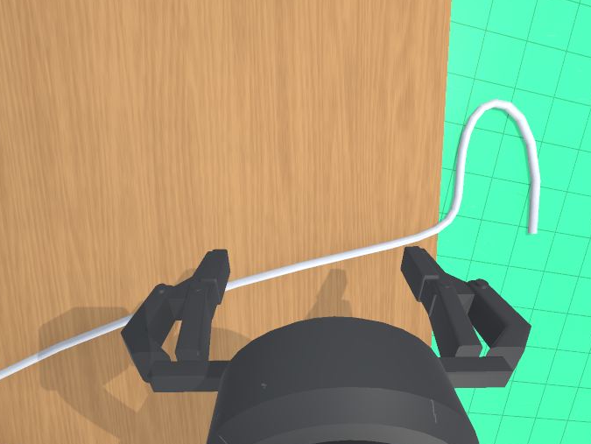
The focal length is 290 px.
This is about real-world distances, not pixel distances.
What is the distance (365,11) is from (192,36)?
114mm

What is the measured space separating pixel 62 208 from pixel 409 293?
0.25 metres

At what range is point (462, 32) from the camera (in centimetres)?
19.7

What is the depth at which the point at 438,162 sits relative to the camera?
0.687 ft

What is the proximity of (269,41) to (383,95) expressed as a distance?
84 millimetres

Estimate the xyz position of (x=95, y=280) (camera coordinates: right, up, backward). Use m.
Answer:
(-0.136, -0.040, -0.198)

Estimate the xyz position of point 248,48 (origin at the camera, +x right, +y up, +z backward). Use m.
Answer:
(-0.030, 0.112, -0.185)

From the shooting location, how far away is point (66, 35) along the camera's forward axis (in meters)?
0.17

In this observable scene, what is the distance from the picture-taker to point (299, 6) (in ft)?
0.60

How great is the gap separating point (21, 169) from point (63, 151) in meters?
0.03

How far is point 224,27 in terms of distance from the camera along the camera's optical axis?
0.595 ft

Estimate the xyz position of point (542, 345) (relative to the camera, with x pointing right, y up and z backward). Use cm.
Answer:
(20.7, -10.3, -24.4)

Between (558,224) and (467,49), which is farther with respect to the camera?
(558,224)

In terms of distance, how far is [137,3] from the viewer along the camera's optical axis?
6.87 inches

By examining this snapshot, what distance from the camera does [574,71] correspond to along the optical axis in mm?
210

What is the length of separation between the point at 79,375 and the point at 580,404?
0.41 metres

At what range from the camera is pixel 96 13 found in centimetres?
17.3

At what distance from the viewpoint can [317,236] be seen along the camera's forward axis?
8.23 inches

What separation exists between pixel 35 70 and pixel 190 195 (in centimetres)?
11.7
